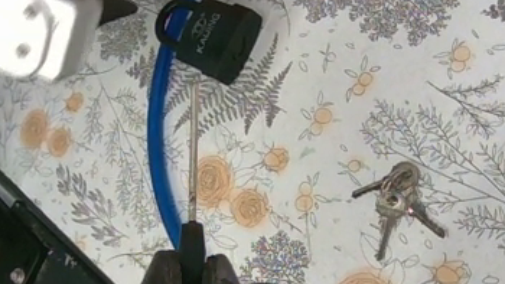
(1) Please check if the black padlock at (x=221, y=32)'s width goes beyond 0.03 m. (Y/N)
Solution: Y.
(2) Can you tell how far the black padlock at (x=221, y=32) is from the camera in m?
Solution: 0.457 m.
